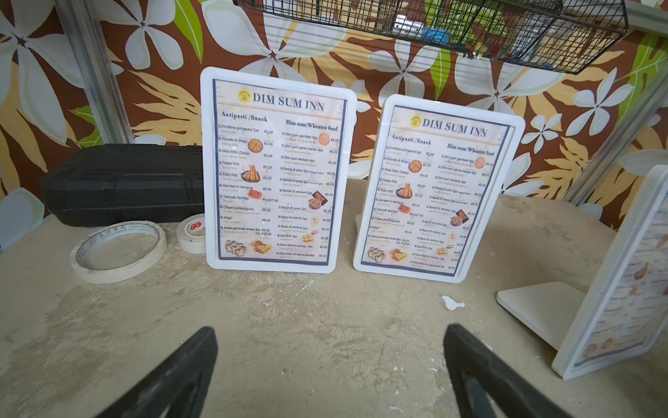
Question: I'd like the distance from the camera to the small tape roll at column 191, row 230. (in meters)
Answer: 0.340m.

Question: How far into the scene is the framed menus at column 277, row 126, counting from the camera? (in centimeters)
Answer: About 26.2cm.

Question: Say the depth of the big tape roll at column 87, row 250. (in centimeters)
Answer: The depth is 28.9cm.

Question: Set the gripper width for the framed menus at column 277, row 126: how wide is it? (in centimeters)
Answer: About 16.3cm across.

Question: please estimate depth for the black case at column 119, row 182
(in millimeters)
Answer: 309mm.

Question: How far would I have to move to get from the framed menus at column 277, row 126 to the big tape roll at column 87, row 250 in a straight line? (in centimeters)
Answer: ~27.8cm

